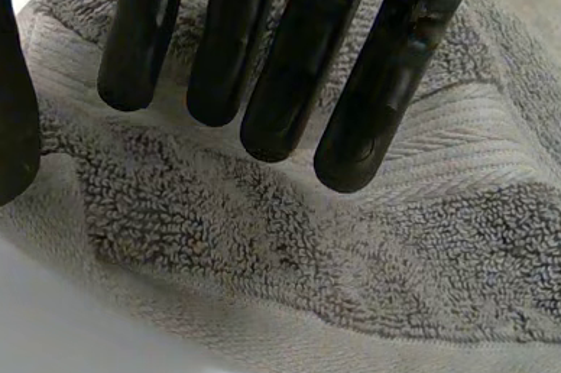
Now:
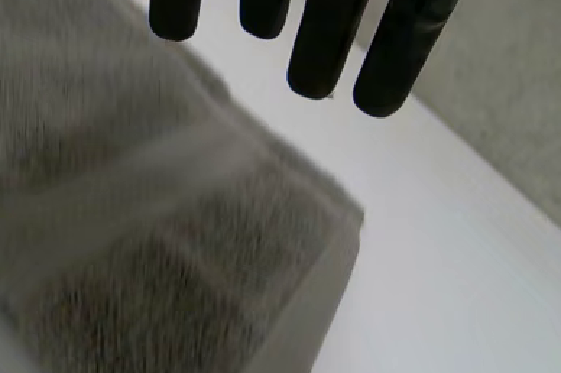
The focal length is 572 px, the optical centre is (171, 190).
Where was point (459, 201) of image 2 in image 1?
out of view
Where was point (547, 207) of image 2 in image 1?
out of view
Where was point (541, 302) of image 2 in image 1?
out of view
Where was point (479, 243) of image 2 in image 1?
out of view
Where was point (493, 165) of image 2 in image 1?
out of view
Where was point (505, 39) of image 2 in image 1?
out of view
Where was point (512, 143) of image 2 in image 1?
out of view
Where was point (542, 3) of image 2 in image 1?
out of view
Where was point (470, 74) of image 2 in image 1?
out of view
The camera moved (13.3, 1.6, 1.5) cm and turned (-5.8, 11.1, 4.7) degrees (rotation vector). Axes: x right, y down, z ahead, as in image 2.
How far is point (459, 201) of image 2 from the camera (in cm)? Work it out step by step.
In image 1: out of view, so can't triangulate
Depth by eye ≈ 47.9 cm
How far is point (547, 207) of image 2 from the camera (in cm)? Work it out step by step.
In image 1: out of view, so can't triangulate
Depth by eye ≈ 57.4 cm
